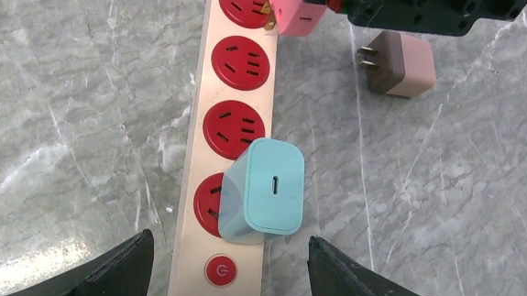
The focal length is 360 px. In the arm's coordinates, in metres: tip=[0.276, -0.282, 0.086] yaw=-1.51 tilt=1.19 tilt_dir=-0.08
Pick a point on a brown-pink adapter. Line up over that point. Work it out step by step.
Brown-pink adapter: pixel (400, 63)
Spot straight below the gripper: (208, 254)
Offset right in the image ≈ 0.138 m
Offset up in the image ≈ 0.147 m
Image right, in the arm's axes = (cos(yaw), sin(yaw)) = (cos(-1.51), sin(-1.51)) = (0.061, -0.998)
Image up, in the arm's axes = (-sin(yaw), cos(yaw)) = (0.998, 0.061)
Move = offset right · image right + offset up · image up = 0.138 · (0.061, -0.998) + 0.147 · (0.998, 0.061) = (0.155, -0.129) m
Target = tip + move = (0.276, -0.282) + (0.155, -0.129) = (0.431, -0.411) m
Length of the move = √(0.155² + (-0.129)²) = 0.202 m
Lined up before the move (within 0.02 m)? 0.202 ≥ 0.02, so no
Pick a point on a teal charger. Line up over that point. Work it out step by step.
Teal charger: pixel (268, 187)
Spot straight below the gripper: (208, 254)
Offset right in the image ≈ 0.015 m
Offset up in the image ≈ 0.024 m
Image right, in the arm's axes = (cos(yaw), sin(yaw)) = (cos(-1.51), sin(-1.51)) = (0.061, -0.998)
Image up, in the arm's axes = (-sin(yaw), cos(yaw)) = (0.998, 0.061)
Move = offset right · image right + offset up · image up = 0.015 · (0.061, -0.998) + 0.024 · (0.998, 0.061) = (0.025, -0.014) m
Target = tip + move = (0.276, -0.282) + (0.025, -0.014) = (0.301, -0.296) m
Length of the move = √(0.025² + (-0.014)²) = 0.029 m
Lined up before the move (within 0.02 m)? 0.029 ≥ 0.02, so no
